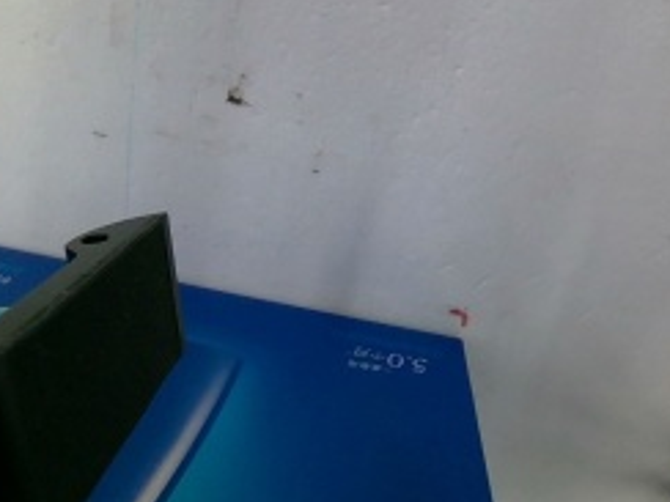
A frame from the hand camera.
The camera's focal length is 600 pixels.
Question: Which one is deeper in the image, the surface at x=575, y=42 or the surface at x=646, y=412?
Answer: the surface at x=646, y=412

Question: Which one is deeper in the image, the surface at x=525, y=421 or the surface at x=275, y=105?
Answer: the surface at x=525, y=421

Question: Estimate the distance between the camera and the surface at x=113, y=133.
Answer: ~25.1 cm

Question: Depth estimate for the surface at x=366, y=256, please.
Answer: ~26.3 cm

Question: Give me the depth of the surface at x=75, y=165.
Answer: ~25.8 cm

